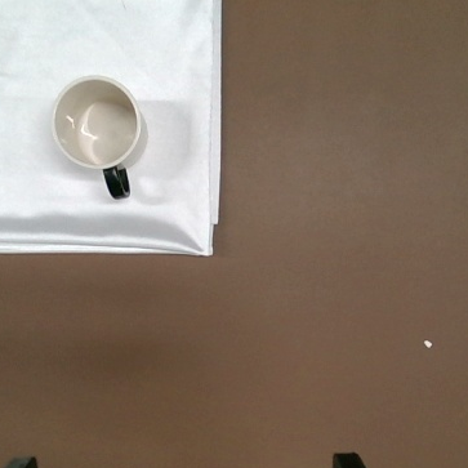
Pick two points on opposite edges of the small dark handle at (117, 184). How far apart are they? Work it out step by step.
Physical size ≈ 3.9 cm
Edge pixels: (113, 166), (121, 198)
Apparent size = √((121 − 113)² + (198 − 166)²) = 33 px
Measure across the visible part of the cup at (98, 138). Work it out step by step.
Physical size ≈ 9.9 cm
Edge pixels: (78, 162), (133, 99)
Apparent size = √((133 − 78)² + (162 − 99)²) = 84 px
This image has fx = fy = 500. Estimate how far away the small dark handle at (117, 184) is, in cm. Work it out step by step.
Distance from the camera = focal length × physical size ÷ apparent size = 500 × 3.9 ÷ 33 = 59.1 cm
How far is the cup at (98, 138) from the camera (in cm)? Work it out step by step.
Distance from the camera = focal length × physical size ÷ apparent size = 500 × 9.9 ÷ 84 = 58.9 cm
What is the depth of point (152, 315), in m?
0.63
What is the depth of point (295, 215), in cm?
61.8
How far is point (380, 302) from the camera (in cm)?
63.2
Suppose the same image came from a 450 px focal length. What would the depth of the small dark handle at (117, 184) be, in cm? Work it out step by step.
Distance from the camera = focal length × physical size ÷ apparent size = 450 × 3.9 ÷ 33 = 53.2 cm
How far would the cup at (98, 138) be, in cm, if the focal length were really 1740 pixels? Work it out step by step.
Distance from the camera = focal length × physical size ÷ apparent size = 1740 × 9.9 ÷ 84 = 205.1 cm
